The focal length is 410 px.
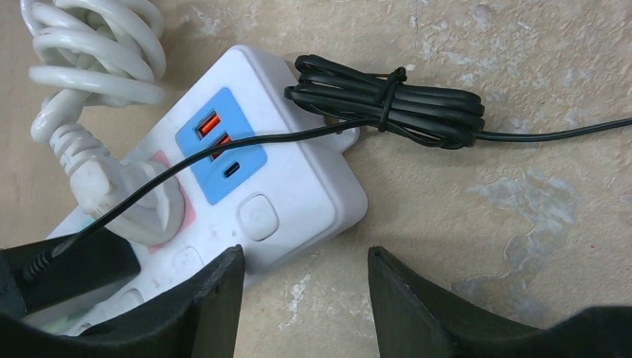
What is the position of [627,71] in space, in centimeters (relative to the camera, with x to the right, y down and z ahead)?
(9.3, -3.2, 12.3)

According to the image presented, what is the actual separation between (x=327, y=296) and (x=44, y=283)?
0.11m

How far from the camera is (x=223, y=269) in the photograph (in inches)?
4.49

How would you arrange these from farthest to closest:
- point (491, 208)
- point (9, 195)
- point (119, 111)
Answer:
point (9, 195) → point (119, 111) → point (491, 208)

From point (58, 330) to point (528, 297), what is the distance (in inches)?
7.16

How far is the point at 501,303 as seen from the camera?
14.2 centimetres

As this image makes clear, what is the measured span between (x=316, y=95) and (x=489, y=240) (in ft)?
0.26

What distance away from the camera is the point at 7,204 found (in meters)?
0.28

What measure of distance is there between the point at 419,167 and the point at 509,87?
0.04 meters

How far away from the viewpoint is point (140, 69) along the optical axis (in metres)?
0.16

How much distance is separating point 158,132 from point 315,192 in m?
0.07

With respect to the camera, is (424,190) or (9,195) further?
(9,195)

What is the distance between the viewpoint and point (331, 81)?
14.4 cm

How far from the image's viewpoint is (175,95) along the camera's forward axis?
0.20 m

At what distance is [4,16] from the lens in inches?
10.59

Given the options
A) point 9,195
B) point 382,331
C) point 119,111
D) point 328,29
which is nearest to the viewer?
point 382,331

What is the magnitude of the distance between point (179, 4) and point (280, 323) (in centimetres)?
15.9

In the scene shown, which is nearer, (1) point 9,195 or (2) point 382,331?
(2) point 382,331

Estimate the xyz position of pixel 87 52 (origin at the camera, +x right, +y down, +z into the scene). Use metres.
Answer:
(-0.085, -0.047, 0.152)

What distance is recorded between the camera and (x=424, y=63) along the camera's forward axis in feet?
0.49

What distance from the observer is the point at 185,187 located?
0.16 m

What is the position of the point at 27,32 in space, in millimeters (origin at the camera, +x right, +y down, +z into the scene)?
(-185, -94, 259)

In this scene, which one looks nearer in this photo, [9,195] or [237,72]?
[237,72]
